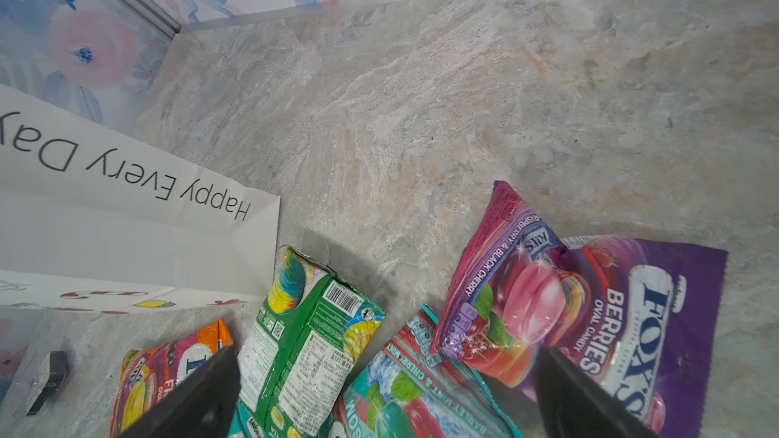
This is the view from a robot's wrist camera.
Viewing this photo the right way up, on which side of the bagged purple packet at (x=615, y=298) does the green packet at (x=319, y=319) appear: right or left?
left
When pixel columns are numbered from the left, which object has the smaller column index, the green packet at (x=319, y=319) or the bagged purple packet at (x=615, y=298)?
the green packet
